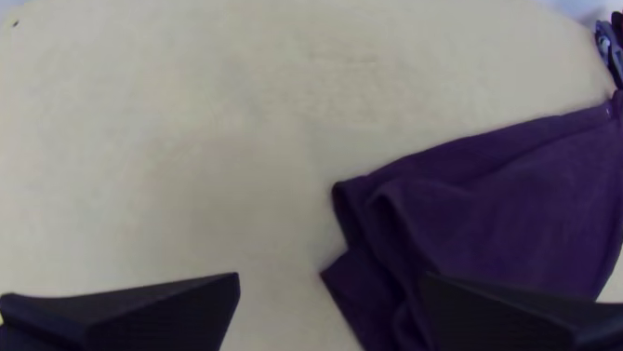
measured depth of pixel column 268, row 324 (inches) ... 6.5
true distance pixel column 311, row 219 to pixel column 401, row 117 (inches) ... 4.0
distance from pixel column 512, row 199 to pixel column 367, row 281 (inches) ... 4.9
viewer distance to pixel column 504, row 60 (inches) ... 11.3
range to pixel column 401, row 117 (inches) ... 8.9
pixel column 311, row 219 camera depth (inches) ... 7.4
pixel column 512, row 199 depth (inches) ... 7.9
